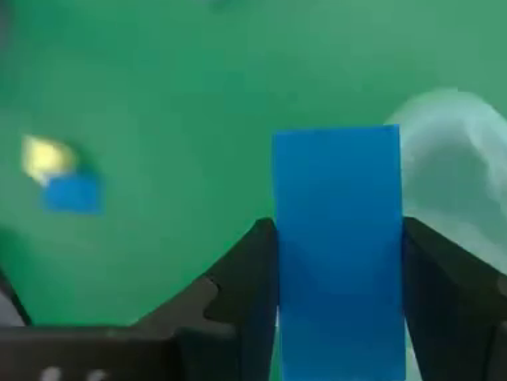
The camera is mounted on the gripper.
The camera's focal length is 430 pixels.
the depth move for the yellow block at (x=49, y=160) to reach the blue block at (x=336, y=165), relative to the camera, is closer
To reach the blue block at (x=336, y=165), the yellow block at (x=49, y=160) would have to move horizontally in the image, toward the right.
